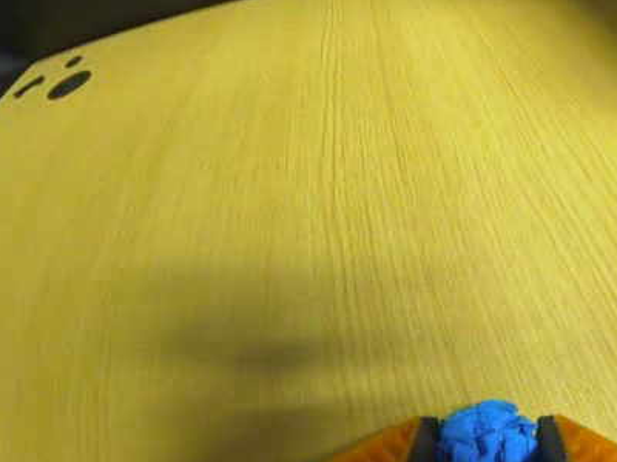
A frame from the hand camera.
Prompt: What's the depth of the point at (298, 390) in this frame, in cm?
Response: 16.9

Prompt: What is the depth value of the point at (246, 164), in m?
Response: 0.269

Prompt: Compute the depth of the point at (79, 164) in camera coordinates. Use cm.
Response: 32.4

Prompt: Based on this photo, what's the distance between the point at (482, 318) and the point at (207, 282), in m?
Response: 0.117

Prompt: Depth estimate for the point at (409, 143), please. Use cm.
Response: 24.8

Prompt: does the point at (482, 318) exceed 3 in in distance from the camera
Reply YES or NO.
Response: YES.

